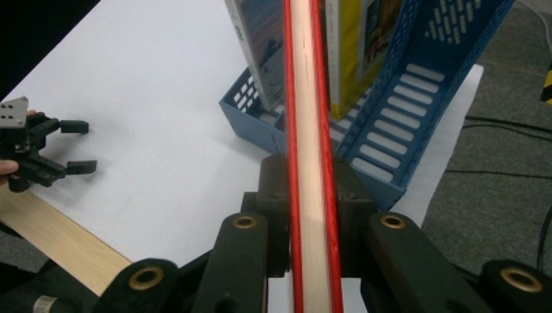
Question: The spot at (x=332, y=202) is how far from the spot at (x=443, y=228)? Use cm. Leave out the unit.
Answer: 104.5

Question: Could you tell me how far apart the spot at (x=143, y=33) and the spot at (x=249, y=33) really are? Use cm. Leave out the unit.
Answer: 37.6

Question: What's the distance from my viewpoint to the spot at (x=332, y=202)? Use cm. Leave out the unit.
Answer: 7.6

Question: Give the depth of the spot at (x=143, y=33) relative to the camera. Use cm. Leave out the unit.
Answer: 58.8

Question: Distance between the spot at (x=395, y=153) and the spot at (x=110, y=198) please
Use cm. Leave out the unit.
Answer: 43.5

